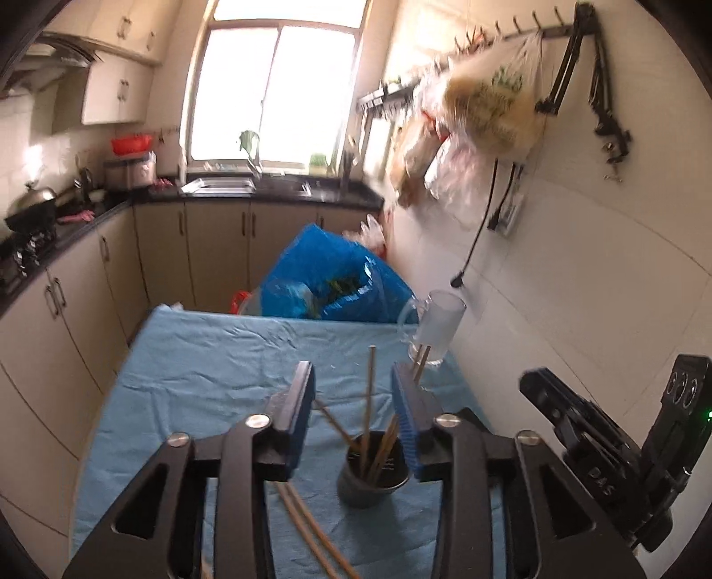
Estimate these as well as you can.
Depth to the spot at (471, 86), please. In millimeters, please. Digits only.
378
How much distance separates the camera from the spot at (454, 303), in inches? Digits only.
20.9
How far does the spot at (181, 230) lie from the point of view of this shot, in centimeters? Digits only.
127.2
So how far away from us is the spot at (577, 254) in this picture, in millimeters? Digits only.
384
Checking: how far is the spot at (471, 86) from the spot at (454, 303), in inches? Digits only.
17.8
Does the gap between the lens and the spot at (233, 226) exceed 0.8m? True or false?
true
